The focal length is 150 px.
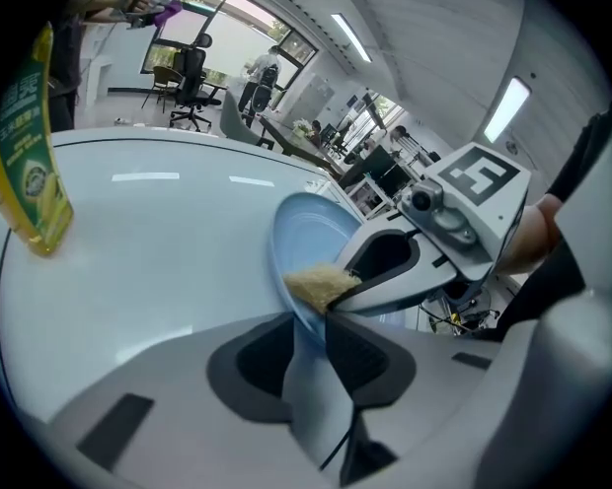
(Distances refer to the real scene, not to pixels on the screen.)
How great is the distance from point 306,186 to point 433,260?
0.30m

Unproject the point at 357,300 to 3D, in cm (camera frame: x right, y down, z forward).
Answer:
(4.0, 4.3, 10.8)

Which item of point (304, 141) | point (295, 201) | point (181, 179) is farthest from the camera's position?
point (304, 141)

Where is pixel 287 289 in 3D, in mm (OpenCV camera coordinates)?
(-15, 38, 121)

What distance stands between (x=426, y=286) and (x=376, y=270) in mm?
68

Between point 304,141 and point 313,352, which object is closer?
point 313,352

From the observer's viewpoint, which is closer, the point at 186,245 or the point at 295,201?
the point at 186,245

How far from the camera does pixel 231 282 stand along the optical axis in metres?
0.12

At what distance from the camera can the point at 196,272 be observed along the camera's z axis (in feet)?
0.35

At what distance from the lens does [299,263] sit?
0.18m

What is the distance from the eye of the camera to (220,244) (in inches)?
5.35

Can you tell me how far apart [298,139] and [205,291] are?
1599mm

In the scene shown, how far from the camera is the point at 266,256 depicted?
0.532 ft

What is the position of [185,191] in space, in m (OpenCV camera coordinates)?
(-0.138, -0.059, 0.137)

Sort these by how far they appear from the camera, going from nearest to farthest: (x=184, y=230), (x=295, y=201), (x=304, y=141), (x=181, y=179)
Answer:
(x=184, y=230) → (x=181, y=179) → (x=295, y=201) → (x=304, y=141)

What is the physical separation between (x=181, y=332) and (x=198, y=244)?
0.254 feet

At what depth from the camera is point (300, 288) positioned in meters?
0.12

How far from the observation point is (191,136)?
18.7 cm

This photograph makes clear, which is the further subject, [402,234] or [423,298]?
[402,234]

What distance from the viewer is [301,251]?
18.7cm

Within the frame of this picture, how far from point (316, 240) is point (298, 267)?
2.19 inches

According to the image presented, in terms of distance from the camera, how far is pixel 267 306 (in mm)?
131

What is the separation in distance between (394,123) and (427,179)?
17.312ft
